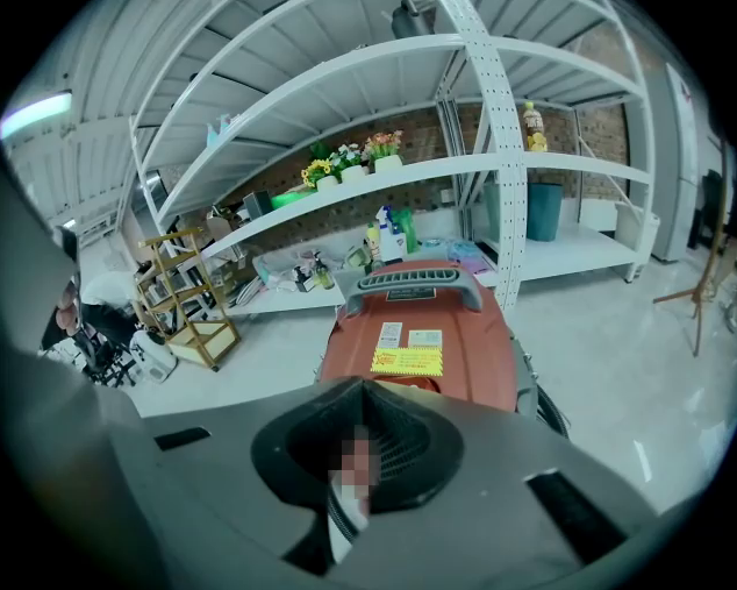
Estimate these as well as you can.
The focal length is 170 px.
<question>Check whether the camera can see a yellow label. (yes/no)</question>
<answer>yes</answer>
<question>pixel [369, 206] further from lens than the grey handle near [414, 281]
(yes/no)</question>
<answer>yes</answer>
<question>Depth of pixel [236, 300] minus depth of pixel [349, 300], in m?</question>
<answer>~0.830 m</answer>
